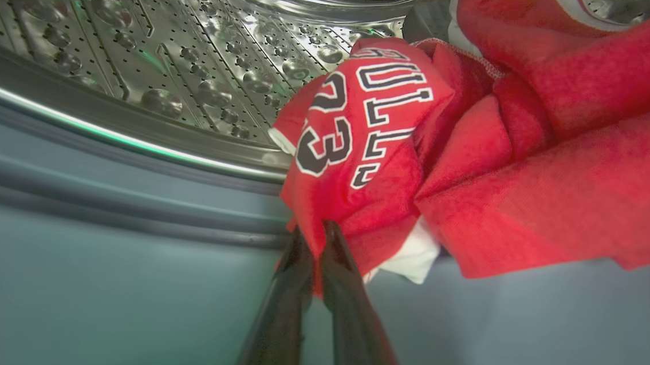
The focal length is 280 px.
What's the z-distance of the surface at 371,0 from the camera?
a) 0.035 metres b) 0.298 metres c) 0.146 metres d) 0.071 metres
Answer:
b
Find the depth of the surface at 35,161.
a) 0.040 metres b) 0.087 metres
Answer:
b
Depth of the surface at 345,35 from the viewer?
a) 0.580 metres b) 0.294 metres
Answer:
b
